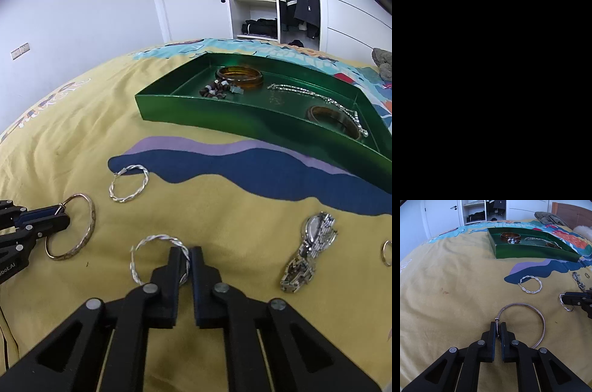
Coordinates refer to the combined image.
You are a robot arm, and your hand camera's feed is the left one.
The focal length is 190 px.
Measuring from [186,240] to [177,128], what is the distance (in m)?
0.119

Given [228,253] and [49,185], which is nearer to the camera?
[228,253]

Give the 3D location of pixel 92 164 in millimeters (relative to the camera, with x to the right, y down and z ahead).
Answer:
(-110, -34, 174)

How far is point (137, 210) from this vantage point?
13.1cm

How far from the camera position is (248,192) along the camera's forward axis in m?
0.126

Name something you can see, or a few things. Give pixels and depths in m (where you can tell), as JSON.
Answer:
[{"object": "silver chain", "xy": [330, 101]}, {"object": "silver wristwatch", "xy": [309, 251], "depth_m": 0.097}, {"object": "green tray", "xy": [252, 119], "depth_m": 0.145}, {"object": "twisted silver hoop earring", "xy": [140, 251]}, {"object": "amber bangle", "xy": [240, 76]}, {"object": "brown bangle", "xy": [337, 119]}]

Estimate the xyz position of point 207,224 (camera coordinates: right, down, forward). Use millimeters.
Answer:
(7, 18, 117)

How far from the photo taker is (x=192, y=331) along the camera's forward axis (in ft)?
0.267

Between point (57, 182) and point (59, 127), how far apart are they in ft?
0.504

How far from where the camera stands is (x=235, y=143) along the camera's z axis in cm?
15.4

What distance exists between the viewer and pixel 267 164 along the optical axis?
0.137 meters

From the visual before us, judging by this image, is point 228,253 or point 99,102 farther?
point 99,102

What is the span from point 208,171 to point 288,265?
0.289 ft

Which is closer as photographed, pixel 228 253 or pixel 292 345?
pixel 292 345

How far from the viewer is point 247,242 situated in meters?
0.107

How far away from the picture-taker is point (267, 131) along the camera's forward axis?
14.6cm

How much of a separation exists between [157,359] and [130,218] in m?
0.098

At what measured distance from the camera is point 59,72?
1027 mm
